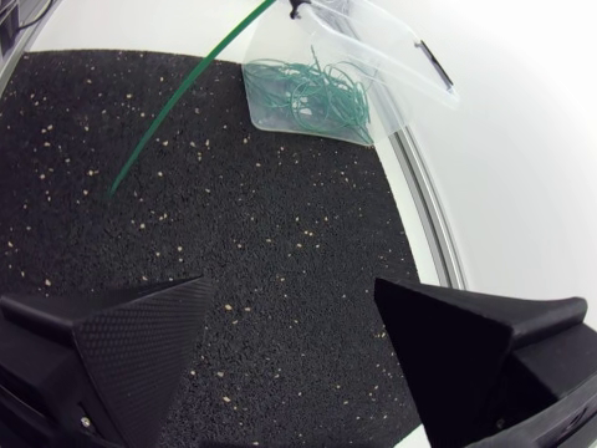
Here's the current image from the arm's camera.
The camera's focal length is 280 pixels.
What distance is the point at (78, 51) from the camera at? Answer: 24.3 centimeters
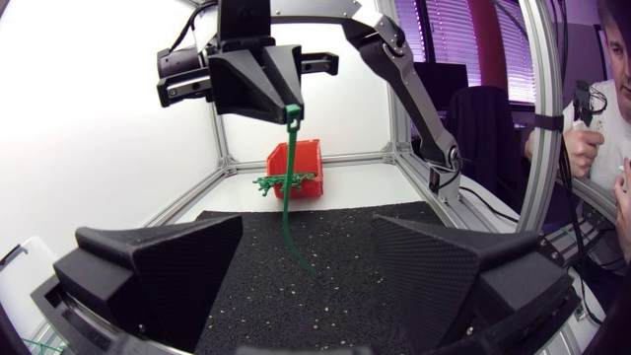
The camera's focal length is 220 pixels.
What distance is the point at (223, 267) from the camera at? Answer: 8.1 centimeters
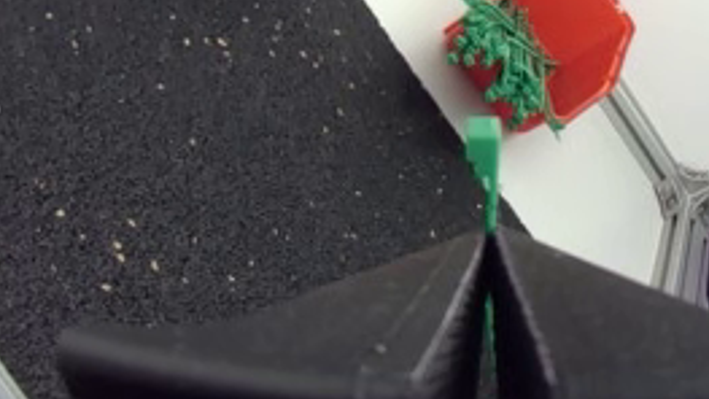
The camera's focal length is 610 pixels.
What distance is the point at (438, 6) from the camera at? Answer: 62.6 centimeters
